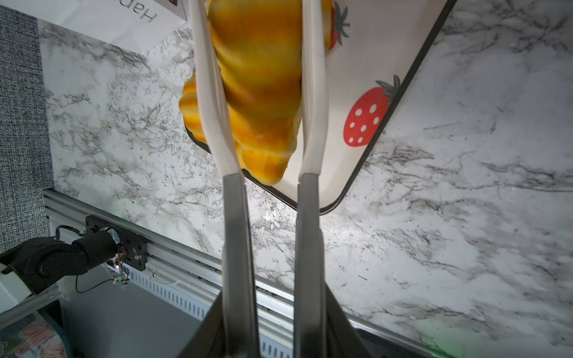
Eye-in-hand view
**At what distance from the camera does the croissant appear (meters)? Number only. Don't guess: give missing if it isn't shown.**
0.10

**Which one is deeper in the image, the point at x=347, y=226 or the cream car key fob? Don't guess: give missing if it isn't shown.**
missing

